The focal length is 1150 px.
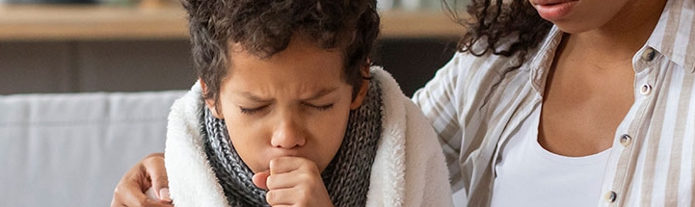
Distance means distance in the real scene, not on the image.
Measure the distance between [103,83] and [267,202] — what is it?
2462mm

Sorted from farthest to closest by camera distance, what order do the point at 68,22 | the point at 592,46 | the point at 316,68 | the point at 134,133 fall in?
the point at 68,22, the point at 134,133, the point at 592,46, the point at 316,68

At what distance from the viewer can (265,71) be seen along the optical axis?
3.93ft

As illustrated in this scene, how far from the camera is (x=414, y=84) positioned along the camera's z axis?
3.66 m

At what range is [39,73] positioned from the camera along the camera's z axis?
3.65m

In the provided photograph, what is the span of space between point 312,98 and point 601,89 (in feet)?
1.28

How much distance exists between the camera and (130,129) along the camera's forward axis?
5.93 ft

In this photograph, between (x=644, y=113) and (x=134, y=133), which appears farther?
(x=134, y=133)

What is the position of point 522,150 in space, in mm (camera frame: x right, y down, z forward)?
(218, 59, 1432)

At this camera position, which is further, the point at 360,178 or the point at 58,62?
the point at 58,62

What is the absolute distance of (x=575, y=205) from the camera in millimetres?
1345

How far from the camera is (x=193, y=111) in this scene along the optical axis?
139 centimetres

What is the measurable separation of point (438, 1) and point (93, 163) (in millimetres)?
2351

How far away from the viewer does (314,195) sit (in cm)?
120

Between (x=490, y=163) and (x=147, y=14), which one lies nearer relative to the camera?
(x=490, y=163)

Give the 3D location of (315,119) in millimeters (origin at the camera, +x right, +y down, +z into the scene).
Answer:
(-34, 18, 1243)

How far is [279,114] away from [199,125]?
0.19 metres

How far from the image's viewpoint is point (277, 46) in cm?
118

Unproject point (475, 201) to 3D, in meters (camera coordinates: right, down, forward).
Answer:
(0.17, 0.13, 1.53)

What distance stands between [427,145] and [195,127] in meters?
0.28

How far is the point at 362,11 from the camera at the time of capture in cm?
125

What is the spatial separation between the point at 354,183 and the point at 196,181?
182 millimetres

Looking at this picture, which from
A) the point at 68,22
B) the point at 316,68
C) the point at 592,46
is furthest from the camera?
the point at 68,22
